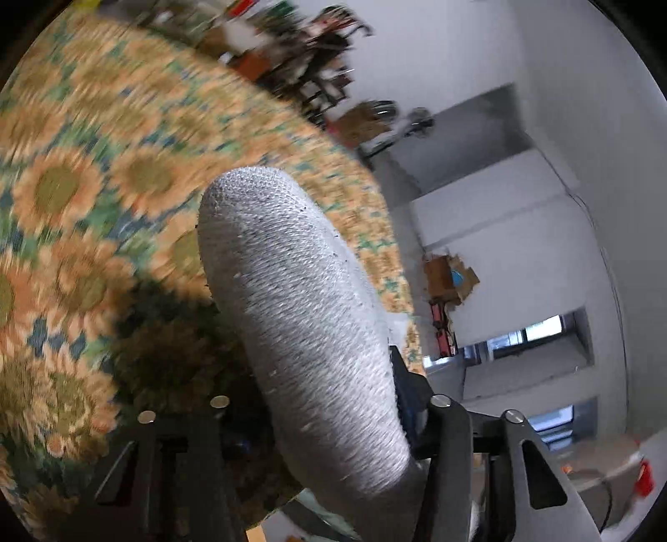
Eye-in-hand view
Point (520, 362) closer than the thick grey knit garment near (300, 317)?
No
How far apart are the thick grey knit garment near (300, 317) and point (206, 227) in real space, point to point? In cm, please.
They're about 5.2 cm apart.
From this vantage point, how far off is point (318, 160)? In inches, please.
The depth is 17.4 in.
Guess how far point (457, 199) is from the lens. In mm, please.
Estimated at 3008 mm.
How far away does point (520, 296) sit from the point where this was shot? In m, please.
2.475 m or so.
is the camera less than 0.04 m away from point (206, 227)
No
